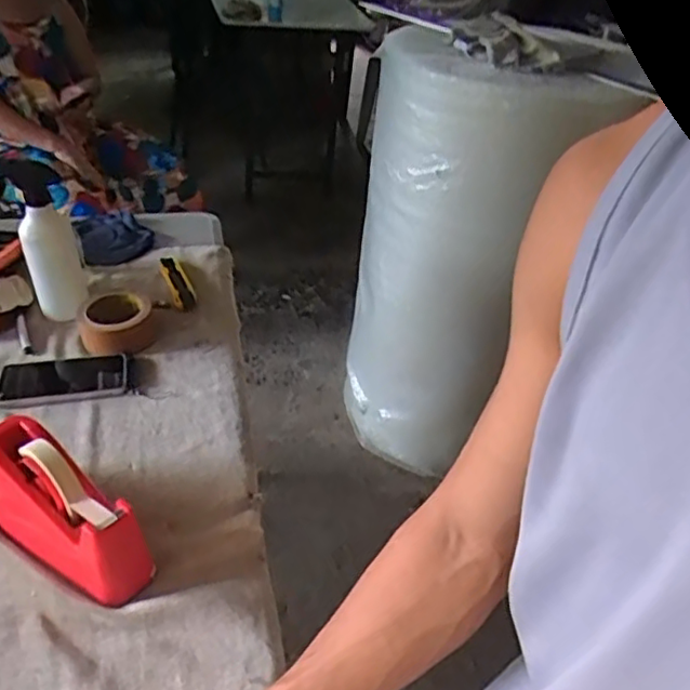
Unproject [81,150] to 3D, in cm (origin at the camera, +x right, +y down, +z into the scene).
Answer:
(-76.7, -56.5, 196.0)

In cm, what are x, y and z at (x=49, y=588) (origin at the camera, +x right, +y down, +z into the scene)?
(-28.9, 23.8, 65.8)

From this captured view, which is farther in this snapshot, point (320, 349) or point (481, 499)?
point (320, 349)

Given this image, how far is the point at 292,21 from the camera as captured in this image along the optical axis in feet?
8.144

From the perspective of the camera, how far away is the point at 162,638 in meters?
0.627

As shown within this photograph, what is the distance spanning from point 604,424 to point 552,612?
13.4cm

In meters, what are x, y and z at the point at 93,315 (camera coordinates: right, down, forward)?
(-0.349, -0.041, 0.934)

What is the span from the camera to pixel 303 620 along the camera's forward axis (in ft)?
5.172

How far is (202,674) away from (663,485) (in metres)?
0.507

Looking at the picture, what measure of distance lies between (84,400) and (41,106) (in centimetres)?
127.8

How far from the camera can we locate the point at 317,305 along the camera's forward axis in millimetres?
2373

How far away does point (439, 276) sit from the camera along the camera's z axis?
57.41 inches

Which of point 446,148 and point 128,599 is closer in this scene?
point 128,599

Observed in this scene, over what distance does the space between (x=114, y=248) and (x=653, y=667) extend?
1.070 m

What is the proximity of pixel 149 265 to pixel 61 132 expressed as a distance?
3.297 ft

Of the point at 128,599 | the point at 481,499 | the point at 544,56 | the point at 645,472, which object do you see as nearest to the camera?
the point at 645,472

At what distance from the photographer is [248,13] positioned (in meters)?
2.314

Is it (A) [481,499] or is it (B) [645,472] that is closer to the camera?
(B) [645,472]

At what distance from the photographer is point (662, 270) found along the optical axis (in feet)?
0.780

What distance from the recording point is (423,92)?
1.278 meters

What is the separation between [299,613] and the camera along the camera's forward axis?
1.594 meters

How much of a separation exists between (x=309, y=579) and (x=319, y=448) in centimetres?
37.3

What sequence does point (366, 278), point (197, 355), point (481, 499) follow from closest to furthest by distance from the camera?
point (481, 499), point (197, 355), point (366, 278)
